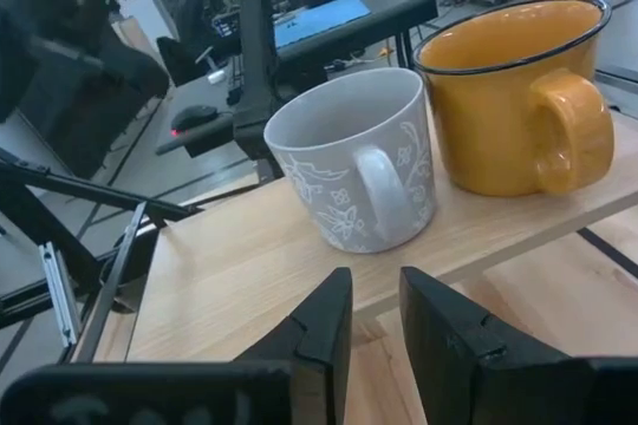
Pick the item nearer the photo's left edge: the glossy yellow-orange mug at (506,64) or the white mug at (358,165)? the white mug
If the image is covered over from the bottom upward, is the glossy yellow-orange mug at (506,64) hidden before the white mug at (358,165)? no
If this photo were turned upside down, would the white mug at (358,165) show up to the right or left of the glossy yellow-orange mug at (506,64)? right
